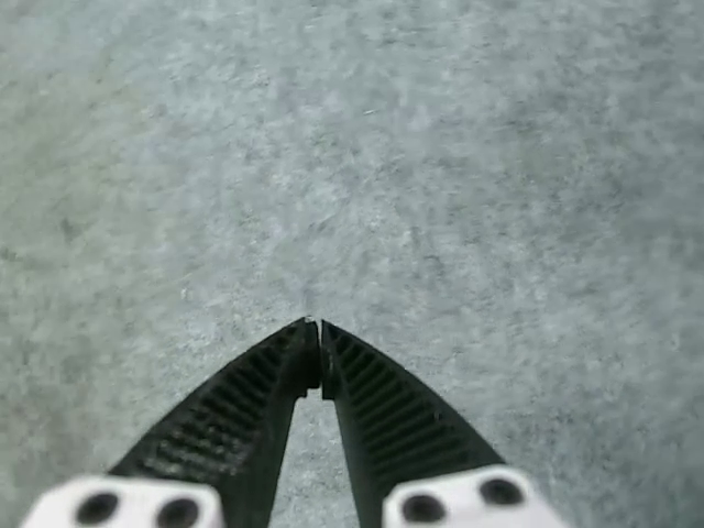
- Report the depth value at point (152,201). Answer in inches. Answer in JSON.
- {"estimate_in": 9.6}
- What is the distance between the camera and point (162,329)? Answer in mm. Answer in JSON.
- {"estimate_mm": 248}
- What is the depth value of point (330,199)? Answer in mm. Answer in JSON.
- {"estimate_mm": 228}
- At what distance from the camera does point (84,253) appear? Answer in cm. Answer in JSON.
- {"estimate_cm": 25.3}
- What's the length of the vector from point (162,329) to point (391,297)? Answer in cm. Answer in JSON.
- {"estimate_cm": 11.5}
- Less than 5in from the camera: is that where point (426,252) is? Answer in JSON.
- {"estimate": false}
